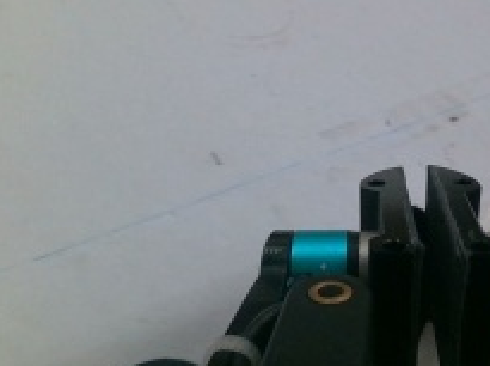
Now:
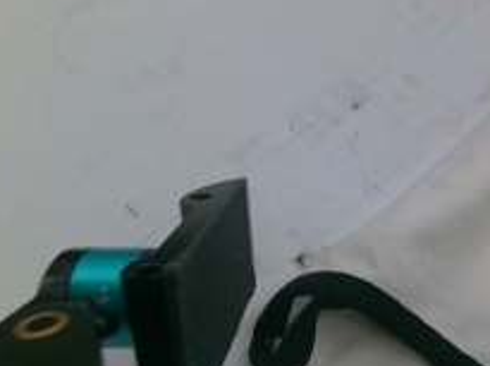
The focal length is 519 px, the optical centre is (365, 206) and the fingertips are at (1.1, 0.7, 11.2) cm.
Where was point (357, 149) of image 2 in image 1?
[452, 159]
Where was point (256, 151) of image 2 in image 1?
[351, 136]
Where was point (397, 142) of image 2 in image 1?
out of view
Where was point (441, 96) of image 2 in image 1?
out of view
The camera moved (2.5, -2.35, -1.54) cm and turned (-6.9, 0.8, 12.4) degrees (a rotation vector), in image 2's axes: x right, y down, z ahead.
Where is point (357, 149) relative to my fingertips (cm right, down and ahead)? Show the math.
Match in image 1: (452, 159)
Lens distortion: small
Corrected for the turn = (452, 159) rotated by (6.9, -0.8, -12.4) degrees = (427, 78)
Disparity in y = 78 - 149 = -71 px
Pixels from centre = 78 - 206 = -128 px
Depth = (focal length * move down - pixels from centre * move ahead) / disparity = (519 * (-2.35) - (-128) * (-1.54)) / (-71) = (-1219.65 - 197.12) / (-71) = -1416.77 / (-71) = 20.0 cm
Right of the camera = (x - centre x) * depth / focal length = (357 - 365) * 20.0 / 519 = -0.3 cm
Down from the camera = (y - centre y) * depth / focal length = (149 - 206) * 20.0 / 519 = -2.2 cm
From the fingertips = (right, down, depth) - fingertips = (-0.3, -2.2, 20.0) - (1.1, 0.7, 11.2) = (-1.4, -2.9, 8.8) cm
Would closing now pinch that exact spot? no
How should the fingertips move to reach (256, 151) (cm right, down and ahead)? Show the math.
Match in image 1: (351, 136)
Lens distortion: small
Corrected for the turn = (351, 136) rotated by (6.9, -0.8, -12.4) degrees = (321, 77)
Disparity in y = 77 - 151 = -74 px
Pixels from centre = 77 - 206 = -129 px
Depth = (focal length * move down - pixels from centre * move ahead) / disparity = (519 * (-2.35) - (-129) * (-1.54)) / (-74) = (-1219.65 - 198.66) / (-74) = -1418.31 / (-74) = 19.2 cm
Right of the camera = (x - centre x) * depth / focal length = (256 - 365) * 19.2 / 519 = -4.0 cm
Down from the camera = (y - centre y) * depth / focal length = (151 - 206) * 19.2 / 519 = -2.0 cm
From the fingertips = (right, down, depth) - fingertips = (-4.0, -2.0, 19.2) - (1.1, 0.7, 11.2) = (-5.1, -2.7, 8.0) cm
Would closing now pinch that exact spot? no
